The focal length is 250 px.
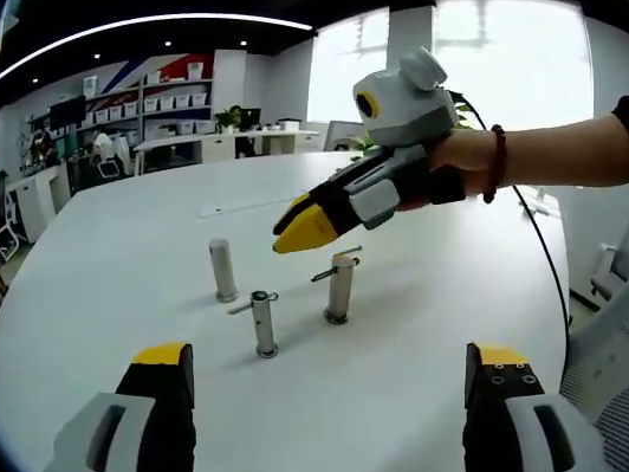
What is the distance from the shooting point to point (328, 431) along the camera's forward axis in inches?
5.21

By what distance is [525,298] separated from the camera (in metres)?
0.253

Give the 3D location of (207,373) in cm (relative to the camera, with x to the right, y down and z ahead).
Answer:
(-8.7, 11.0, 16.7)

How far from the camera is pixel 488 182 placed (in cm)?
17.0

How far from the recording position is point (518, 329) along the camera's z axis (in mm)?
205

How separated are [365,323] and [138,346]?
8.78 inches

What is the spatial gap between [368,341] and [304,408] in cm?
8.8

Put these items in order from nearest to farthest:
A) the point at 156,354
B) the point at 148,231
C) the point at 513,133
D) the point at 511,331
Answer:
the point at 156,354 < the point at 513,133 < the point at 511,331 < the point at 148,231

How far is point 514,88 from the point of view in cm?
141.8

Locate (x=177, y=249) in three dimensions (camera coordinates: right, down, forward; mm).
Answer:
(-204, 19, 335)

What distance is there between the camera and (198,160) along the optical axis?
9.584 ft

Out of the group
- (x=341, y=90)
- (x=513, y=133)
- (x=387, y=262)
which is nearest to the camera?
(x=513, y=133)

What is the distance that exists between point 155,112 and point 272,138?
8.555 ft

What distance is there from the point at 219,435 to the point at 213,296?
0.156m

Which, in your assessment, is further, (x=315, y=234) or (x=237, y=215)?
(x=237, y=215)

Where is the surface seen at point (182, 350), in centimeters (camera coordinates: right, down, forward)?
(-5.9, 5.1, 9.2)

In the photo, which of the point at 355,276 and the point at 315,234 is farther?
the point at 355,276

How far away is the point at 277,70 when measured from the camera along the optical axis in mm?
4739

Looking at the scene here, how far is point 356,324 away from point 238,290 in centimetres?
13.3

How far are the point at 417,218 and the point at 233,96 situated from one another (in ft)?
17.936

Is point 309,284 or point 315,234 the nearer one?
point 315,234

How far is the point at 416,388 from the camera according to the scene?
0.161 meters

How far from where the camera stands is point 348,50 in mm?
3102
